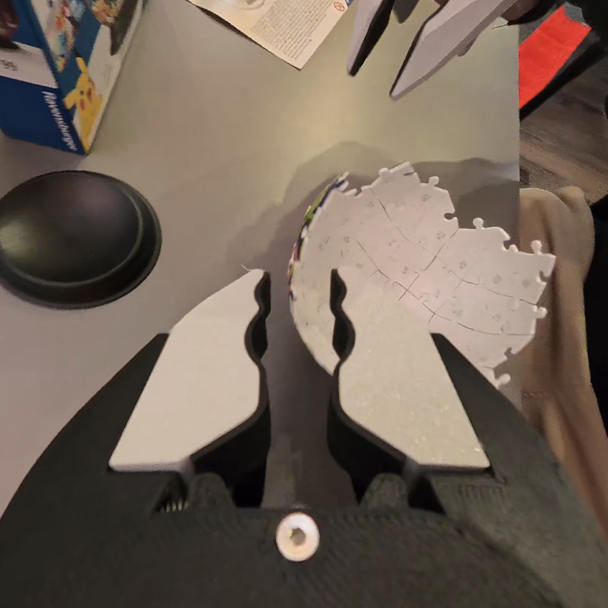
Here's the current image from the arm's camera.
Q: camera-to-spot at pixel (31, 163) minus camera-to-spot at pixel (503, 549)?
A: 15.8 cm
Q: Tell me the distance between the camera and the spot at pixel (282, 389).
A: 21.1 cm
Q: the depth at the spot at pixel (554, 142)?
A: 164.4 cm
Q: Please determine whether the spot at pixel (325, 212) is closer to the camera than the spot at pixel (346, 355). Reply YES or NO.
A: NO
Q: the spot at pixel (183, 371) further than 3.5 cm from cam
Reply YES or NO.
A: YES
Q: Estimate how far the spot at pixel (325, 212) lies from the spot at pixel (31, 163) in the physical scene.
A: 18.6 cm
